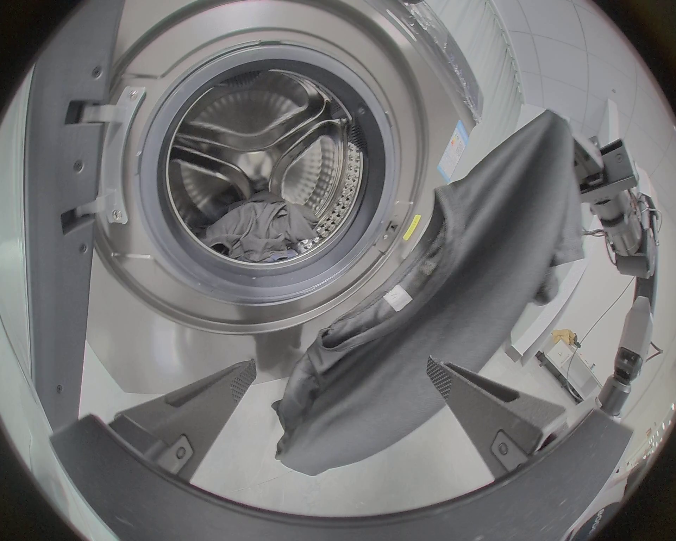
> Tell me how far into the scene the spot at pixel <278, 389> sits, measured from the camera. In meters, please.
0.413 m
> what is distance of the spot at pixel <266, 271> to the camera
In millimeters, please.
303 mm
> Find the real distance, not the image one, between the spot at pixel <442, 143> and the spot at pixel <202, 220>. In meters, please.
0.546 m
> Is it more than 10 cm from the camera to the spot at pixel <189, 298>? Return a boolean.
True
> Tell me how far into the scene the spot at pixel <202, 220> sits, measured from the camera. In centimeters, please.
38.6 cm
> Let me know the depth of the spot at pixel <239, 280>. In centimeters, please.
24.4 cm
